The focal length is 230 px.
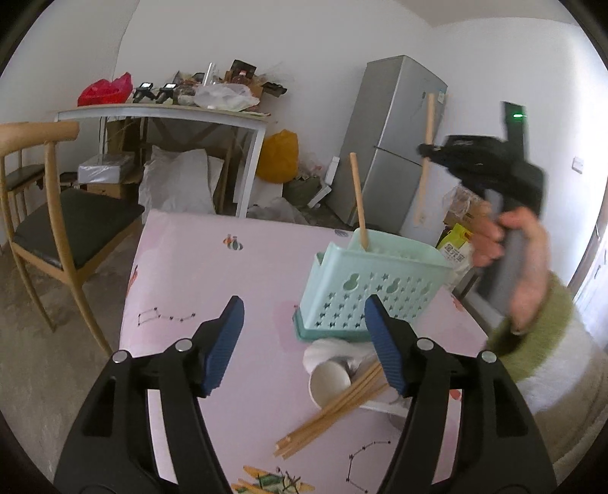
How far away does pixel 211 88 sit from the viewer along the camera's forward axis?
2.547 ft

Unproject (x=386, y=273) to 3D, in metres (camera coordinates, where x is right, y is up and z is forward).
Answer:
(0.089, -0.034, 0.245)

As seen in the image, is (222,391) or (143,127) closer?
(222,391)

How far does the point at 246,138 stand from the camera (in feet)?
5.67

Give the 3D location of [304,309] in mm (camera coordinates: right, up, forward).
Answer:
(-1, -84, 285)

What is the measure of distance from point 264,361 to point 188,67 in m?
2.24

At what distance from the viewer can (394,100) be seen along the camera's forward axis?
1.48 meters

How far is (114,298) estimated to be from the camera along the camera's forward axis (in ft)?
2.26

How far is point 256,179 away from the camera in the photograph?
1687mm

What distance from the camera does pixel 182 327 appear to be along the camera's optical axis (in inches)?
9.32

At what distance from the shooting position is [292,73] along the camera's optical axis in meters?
1.70

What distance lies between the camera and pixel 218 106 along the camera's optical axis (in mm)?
793

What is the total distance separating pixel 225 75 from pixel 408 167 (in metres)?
1.71

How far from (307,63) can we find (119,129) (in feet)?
5.46

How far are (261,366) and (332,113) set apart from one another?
7.316 feet

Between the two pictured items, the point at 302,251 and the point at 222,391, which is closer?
the point at 222,391

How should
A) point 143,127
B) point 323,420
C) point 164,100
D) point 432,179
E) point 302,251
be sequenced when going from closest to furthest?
1. point 323,420
2. point 302,251
3. point 164,100
4. point 143,127
5. point 432,179

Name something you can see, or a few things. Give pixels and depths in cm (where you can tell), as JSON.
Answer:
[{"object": "grey fridge", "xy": [395, 141], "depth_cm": 166.5}, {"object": "cluttered white table", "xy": [163, 114], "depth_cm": 68.7}, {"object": "green cuff", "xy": [546, 330]}, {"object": "wooden chair", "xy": [46, 213]}, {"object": "yellow bag", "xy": [279, 156], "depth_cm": 164.4}, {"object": "pink table", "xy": [190, 274], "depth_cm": 32.2}]
